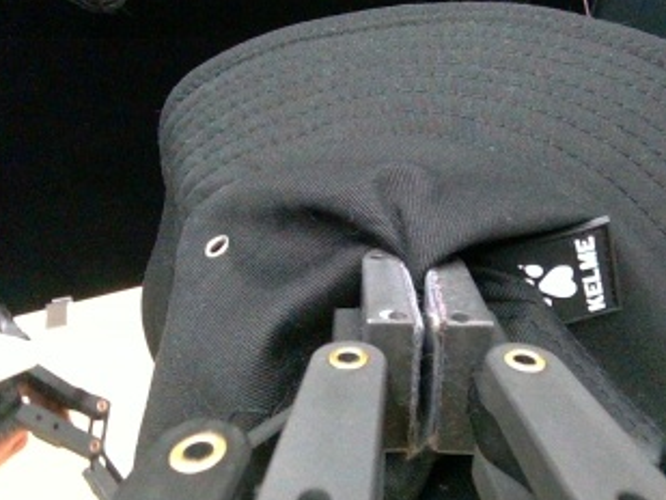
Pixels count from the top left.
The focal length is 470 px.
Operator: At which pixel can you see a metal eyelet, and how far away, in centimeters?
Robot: <218, 246>, 12.1 cm
